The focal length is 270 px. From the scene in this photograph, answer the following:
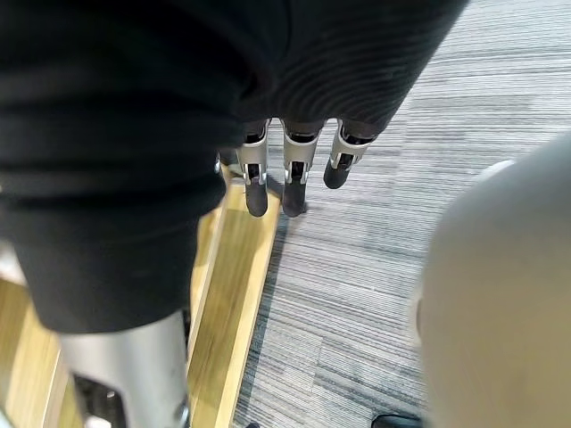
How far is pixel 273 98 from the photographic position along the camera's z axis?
0.069 meters

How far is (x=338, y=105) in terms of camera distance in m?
0.077

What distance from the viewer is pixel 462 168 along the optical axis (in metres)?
0.497

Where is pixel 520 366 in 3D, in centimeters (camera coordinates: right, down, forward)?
(11.8, 6.9, 12.9)

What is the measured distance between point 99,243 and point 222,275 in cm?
53.3

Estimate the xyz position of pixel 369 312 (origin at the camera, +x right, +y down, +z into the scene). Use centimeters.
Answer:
(18.2, 17.4, 53.3)

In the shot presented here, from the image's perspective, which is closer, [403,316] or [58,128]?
[58,128]

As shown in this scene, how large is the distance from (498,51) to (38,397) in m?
0.845

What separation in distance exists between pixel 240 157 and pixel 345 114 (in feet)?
0.203

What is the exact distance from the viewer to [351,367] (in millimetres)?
532

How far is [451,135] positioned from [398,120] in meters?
0.103

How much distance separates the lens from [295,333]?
59.5cm

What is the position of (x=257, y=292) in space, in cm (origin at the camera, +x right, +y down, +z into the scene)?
(-4.3, 14.1, 55.6)

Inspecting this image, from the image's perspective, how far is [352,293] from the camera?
553 mm

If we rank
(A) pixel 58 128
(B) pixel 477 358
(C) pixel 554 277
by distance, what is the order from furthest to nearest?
(B) pixel 477 358, (C) pixel 554 277, (A) pixel 58 128

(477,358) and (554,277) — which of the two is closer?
(554,277)

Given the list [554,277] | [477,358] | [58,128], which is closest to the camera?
[58,128]

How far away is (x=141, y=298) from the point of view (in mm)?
52

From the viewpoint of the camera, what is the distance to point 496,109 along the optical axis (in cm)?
48.6

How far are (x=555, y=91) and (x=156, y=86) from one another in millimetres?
674

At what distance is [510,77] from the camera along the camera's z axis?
1.583 feet

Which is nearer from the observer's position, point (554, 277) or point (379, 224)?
point (554, 277)

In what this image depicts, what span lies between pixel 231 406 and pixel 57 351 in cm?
39.3
